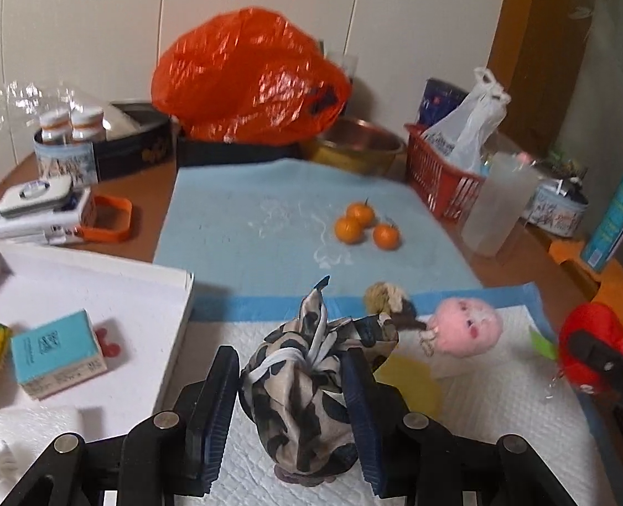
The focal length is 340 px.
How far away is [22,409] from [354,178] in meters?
0.515

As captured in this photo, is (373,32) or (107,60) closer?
(107,60)

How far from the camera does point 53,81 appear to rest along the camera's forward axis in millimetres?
514

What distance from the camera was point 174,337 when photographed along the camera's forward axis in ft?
0.722

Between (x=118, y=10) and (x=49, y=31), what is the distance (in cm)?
16.6

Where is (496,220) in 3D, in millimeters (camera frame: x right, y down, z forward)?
(259, -48, 426)

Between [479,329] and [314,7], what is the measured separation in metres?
0.666

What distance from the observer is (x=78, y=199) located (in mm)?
327

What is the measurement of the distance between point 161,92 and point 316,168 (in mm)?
269

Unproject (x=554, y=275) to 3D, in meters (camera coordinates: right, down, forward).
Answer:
(0.416, 0.029, 0.475)

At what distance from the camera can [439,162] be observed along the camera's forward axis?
48.4 centimetres

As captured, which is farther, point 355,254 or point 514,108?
point 514,108

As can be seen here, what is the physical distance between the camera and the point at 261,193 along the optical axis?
1.556 feet

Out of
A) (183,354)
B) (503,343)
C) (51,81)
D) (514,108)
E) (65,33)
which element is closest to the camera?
(183,354)

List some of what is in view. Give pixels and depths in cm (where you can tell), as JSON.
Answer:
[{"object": "small brownish tuft", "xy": [389, 298], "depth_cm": 32.9}, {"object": "white tray", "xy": [177, 314]}, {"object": "pink plush toy", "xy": [466, 326], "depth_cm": 28.9}]

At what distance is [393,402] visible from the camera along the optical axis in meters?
0.083

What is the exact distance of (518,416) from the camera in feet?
0.842

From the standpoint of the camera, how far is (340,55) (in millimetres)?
606
